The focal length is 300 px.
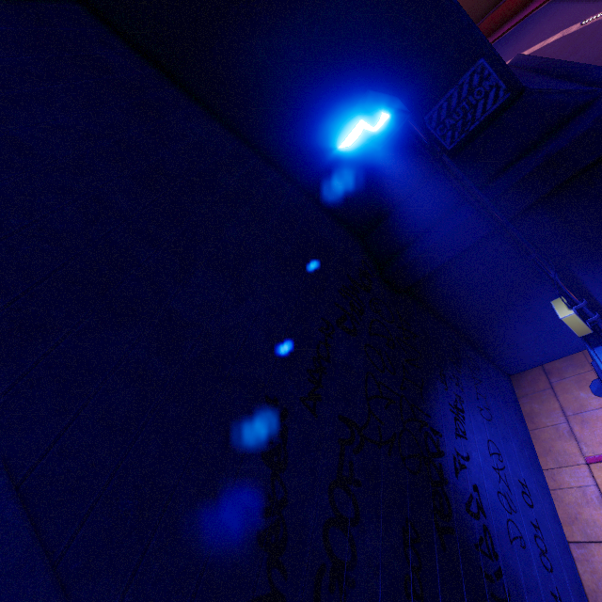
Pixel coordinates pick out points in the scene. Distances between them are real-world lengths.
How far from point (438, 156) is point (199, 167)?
2.90 m

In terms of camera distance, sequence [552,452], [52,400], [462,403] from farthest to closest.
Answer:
[552,452] > [462,403] > [52,400]

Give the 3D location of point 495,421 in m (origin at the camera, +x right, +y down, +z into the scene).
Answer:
(3.26, 2.03, 5.06)

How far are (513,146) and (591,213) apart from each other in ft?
4.95

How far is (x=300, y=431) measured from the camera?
2.73 meters

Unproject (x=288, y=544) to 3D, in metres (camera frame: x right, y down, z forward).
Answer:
(-0.09, 1.76, 2.17)

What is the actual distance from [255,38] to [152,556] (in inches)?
219

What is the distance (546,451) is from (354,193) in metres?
5.61

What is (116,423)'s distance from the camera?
6.37ft

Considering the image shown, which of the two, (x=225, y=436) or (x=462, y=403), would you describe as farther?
(x=462, y=403)

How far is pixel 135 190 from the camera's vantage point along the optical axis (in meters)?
3.05

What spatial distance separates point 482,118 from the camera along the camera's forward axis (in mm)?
4121

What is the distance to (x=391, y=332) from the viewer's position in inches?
180

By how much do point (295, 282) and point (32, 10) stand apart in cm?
446

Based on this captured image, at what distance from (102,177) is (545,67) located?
671 cm

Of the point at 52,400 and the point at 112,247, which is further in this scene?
the point at 112,247

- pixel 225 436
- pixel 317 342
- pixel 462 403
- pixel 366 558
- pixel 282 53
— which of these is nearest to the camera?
pixel 225 436

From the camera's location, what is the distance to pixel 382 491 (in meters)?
2.92

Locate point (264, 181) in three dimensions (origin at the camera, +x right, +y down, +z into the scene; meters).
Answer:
(-0.56, -1.87, 4.69)

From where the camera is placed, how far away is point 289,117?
4.62 meters

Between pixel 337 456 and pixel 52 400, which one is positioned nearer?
pixel 52 400

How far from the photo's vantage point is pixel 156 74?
14.6 feet

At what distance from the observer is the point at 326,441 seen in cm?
284
